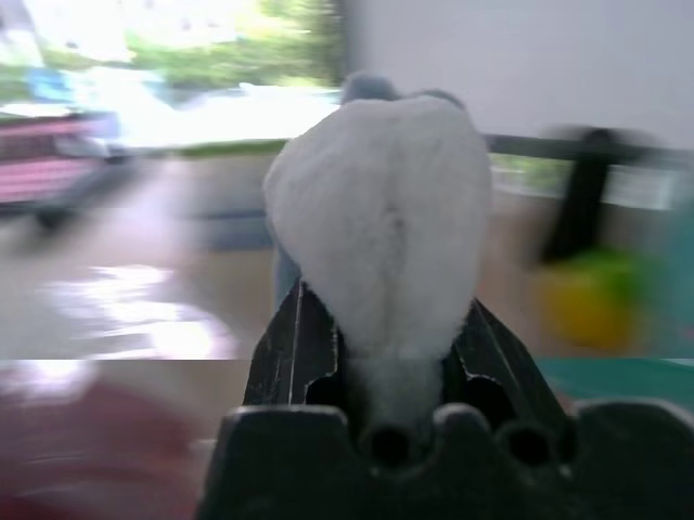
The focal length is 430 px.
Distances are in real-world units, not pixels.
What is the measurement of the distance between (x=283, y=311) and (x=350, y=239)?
0.055ft

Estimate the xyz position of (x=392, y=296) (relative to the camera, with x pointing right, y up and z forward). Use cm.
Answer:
(0.7, -0.5, 6.4)

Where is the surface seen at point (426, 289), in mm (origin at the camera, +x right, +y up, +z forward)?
(13, -4, 64)

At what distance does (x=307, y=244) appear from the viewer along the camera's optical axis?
0.069 m

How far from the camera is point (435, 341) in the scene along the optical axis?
0.065m

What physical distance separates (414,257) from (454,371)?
1.8 centimetres

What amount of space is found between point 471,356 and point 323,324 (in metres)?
0.023

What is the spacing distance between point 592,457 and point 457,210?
3.7 cm

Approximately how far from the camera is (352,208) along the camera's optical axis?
0.066 metres

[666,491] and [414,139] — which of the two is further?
[414,139]

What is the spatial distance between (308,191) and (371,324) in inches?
0.95

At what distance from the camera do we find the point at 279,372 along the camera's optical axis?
0.200 ft

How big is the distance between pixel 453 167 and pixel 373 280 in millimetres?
22

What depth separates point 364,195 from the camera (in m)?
0.066

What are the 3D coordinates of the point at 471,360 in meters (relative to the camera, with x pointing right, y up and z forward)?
(0.019, -0.015, 0.063)

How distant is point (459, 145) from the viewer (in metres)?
0.070

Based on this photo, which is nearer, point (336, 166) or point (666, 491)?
point (666, 491)

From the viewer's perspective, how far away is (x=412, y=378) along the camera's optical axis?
0.212 feet

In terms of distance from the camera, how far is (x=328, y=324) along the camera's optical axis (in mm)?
67

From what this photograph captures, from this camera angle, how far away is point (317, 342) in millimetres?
63
